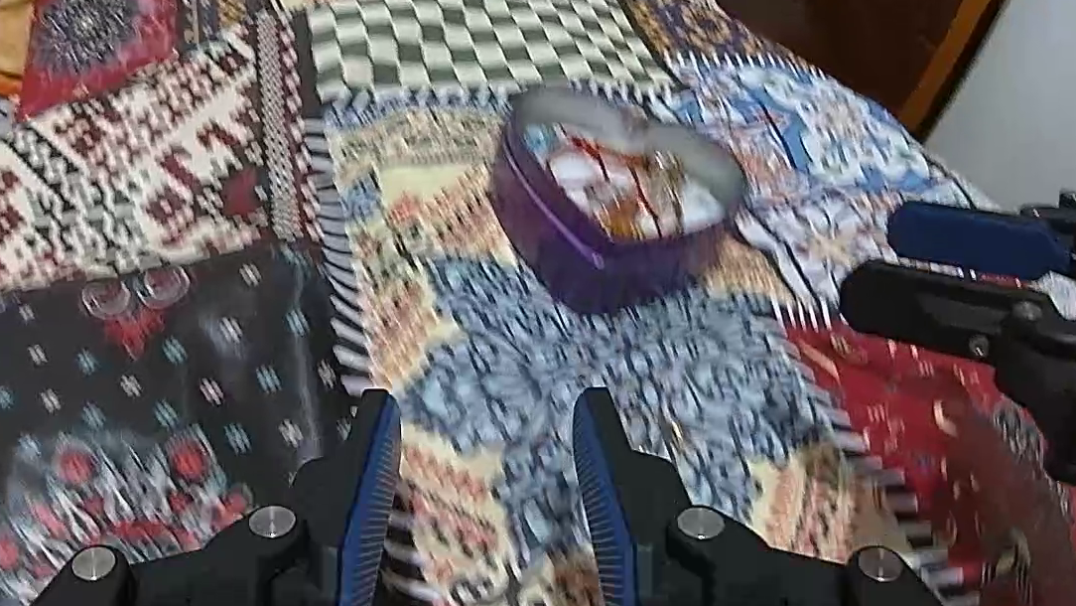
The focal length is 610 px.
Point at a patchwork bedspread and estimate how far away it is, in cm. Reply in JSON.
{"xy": [230, 217], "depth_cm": 23.5}
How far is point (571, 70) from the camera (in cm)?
32.0
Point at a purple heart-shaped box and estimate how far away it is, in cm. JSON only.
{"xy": [589, 270], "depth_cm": 19.2}
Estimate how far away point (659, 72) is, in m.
0.35
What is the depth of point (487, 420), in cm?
16.5
